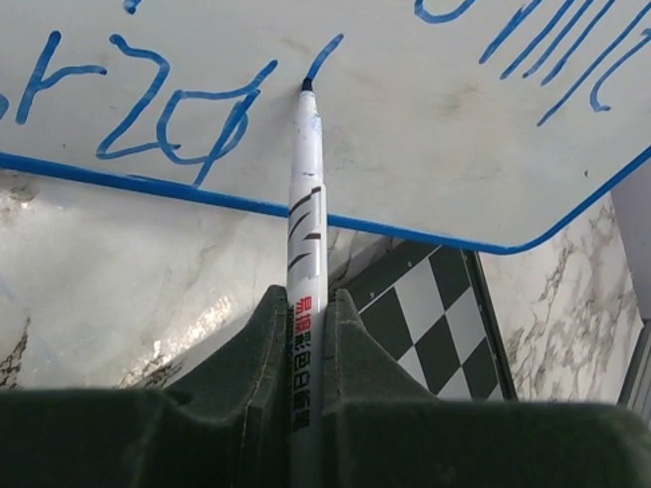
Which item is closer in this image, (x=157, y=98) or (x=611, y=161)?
(x=157, y=98)

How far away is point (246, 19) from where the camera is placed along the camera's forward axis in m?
0.127

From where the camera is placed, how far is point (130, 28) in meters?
0.121

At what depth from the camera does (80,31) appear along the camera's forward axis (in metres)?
0.119

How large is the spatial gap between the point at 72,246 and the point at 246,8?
0.105 meters

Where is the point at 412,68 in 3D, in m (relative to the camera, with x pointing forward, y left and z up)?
(0.153, -0.026, 0.052)

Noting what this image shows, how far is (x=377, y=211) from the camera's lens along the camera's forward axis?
8.17 inches

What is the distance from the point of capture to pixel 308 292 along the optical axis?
126mm

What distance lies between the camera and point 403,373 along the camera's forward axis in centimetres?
8.5

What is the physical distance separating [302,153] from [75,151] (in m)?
0.064

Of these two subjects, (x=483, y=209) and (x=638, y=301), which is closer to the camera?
(x=483, y=209)

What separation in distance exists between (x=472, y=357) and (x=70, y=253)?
23.8 centimetres

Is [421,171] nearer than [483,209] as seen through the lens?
Yes

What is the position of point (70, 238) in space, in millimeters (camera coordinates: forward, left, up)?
(180, 88, 2)

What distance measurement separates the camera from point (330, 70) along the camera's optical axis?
14.7 cm

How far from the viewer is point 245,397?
7.1 cm

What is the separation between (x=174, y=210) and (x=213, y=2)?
0.103 meters
